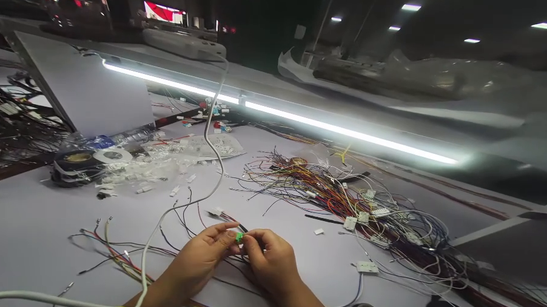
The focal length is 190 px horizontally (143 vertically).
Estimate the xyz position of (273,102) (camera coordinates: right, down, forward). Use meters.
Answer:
(-0.001, -0.093, 0.273)

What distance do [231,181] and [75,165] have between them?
355 millimetres

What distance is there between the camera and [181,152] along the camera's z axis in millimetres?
526

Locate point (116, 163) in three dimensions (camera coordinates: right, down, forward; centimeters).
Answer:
(-37.9, 3.3, 44.4)

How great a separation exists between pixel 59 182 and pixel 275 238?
492 millimetres

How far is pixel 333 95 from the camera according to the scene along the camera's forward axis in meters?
0.23

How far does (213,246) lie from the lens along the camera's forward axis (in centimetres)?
26.9

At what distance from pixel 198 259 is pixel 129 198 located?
0.916 feet

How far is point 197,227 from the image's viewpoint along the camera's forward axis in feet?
1.24

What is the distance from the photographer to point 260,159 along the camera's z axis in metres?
0.65

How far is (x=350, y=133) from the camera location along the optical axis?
25.7cm

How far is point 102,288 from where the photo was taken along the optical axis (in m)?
0.25

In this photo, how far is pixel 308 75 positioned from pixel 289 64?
40 mm

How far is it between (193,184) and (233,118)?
1.687 ft

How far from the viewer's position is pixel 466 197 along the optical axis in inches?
26.65

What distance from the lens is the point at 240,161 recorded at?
61.1cm

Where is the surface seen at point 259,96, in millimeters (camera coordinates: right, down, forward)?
(-20, -106, 277)

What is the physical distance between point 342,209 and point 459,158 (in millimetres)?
312
